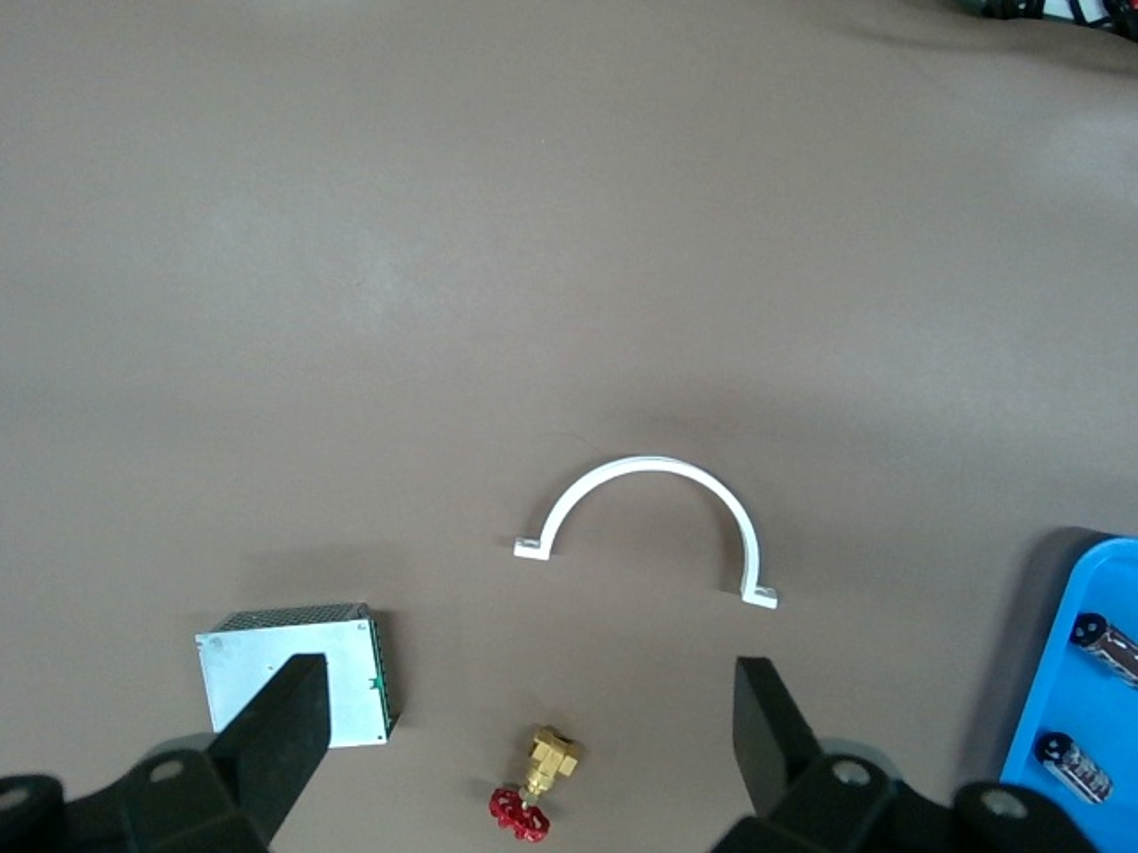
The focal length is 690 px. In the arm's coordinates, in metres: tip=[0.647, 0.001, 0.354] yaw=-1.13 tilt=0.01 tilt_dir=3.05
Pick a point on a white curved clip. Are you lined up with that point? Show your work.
White curved clip: at (651, 466)
Spot straight below the gripper: (563, 472)
Offset right in the picture ~ 0.064 m
Offset up in the picture ~ 0.006 m
Picture right, in the arm's axes = (cos(yaw), sin(yaw)) = (cos(-1.13), sin(-1.13)) = (0.427, -0.904)
Picture up, in the arm's axes = (-sin(yaw), cos(yaw)) = (0.904, 0.427)
Move = offset right * picture right + offset up * picture up = 0.064 * (0.427, -0.904) + 0.006 * (0.904, 0.427) = (0.033, -0.055) m
Goal = tip + move = (0.647, 0.001) + (0.033, -0.055) = (0.680, -0.054) m
Length of the move = sqrt(0.033**2 + (-0.055)**2) = 0.064 m
Lined up (within 0.02 m)? 0.064 >= 0.02, so no
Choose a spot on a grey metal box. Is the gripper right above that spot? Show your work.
Grey metal box: at (248, 672)
Spot straight below the gripper: (563, 472)
Offset right in the picture ~ -0.236 m
Offset up in the picture ~ -0.141 m
Picture right, in the arm's axes = (cos(yaw), sin(yaw)) = (cos(-1.13), sin(-1.13)) = (0.427, -0.904)
Picture up, in the arm's axes = (-sin(yaw), cos(yaw)) = (0.904, 0.427)
Move = offset right * picture right + offset up * picture up = -0.236 * (0.427, -0.904) + (-0.141) * (0.904, 0.427) = (-0.228, 0.153) m
Goal = tip + move = (0.647, 0.001) + (-0.228, 0.153) = (0.419, 0.154) m
Length of the move = sqrt((-0.228)**2 + 0.153**2) = 0.275 m
Lined up (within 0.02 m)? 0.275 >= 0.02, so no
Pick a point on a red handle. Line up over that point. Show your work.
Red handle: at (518, 816)
Spot straight below the gripper: (563, 472)
Offset right in the picture ~ -0.040 m
Offset up in the picture ~ -0.263 m
Picture right, in the arm's axes = (cos(yaw), sin(yaw)) = (cos(-1.13), sin(-1.13)) = (0.427, -0.904)
Picture up, in the arm's axes = (-sin(yaw), cos(yaw)) = (0.904, 0.427)
Move = offset right * picture right + offset up * picture up = -0.040 * (0.427, -0.904) + (-0.263) * (0.904, 0.427) = (-0.255, -0.076) m
Goal = tip + move = (0.647, 0.001) + (-0.255, -0.076) = (0.392, -0.075) m
Length of the move = sqrt((-0.255)**2 + (-0.076)**2) = 0.266 m
Lined up before moving (within 0.02 m)? 0.266 >= 0.02, so no
